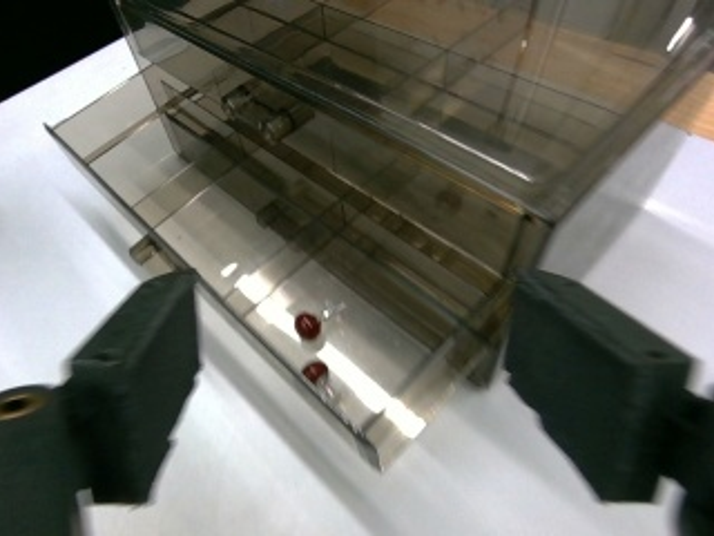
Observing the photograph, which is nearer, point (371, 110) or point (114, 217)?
point (371, 110)

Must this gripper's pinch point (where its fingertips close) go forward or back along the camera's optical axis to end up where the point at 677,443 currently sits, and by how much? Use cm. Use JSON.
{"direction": "back", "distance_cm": 4.3}

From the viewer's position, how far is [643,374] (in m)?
0.067

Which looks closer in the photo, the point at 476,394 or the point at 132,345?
the point at 132,345

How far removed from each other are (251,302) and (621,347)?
0.624 feet

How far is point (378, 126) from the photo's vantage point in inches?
5.80

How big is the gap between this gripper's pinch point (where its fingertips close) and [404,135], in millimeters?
57

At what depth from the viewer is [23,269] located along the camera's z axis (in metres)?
0.261

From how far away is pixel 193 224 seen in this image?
27.4 centimetres

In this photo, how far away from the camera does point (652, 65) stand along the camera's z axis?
0.155 meters

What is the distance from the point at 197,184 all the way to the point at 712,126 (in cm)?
32.0

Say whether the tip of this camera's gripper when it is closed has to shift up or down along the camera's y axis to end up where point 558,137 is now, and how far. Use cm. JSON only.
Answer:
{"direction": "up", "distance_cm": 4.3}

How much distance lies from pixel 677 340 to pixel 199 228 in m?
0.237

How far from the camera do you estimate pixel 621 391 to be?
0.070 metres

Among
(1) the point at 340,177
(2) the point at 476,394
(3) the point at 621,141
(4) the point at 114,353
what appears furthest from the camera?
(2) the point at 476,394

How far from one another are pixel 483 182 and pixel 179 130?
0.209 meters

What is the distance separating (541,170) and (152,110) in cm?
23.0

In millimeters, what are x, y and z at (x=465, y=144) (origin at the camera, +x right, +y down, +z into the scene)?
(30, -35, 140)

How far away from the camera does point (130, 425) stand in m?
0.064

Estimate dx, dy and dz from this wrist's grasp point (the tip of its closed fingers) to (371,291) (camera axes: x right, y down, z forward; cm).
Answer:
(0.8, 0.5, 12.3)

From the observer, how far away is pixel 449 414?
202 mm

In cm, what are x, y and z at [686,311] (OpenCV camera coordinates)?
(14.2, 1.9, 22.4)

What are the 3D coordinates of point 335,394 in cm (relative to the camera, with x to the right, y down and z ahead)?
(-1.0, 5.4, 20.9)

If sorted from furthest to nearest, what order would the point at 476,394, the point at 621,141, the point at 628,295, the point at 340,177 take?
the point at 628,295 > the point at 476,394 > the point at 340,177 > the point at 621,141

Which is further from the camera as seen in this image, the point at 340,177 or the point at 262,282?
the point at 262,282

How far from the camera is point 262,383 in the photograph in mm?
213

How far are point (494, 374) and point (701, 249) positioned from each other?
5.20 inches
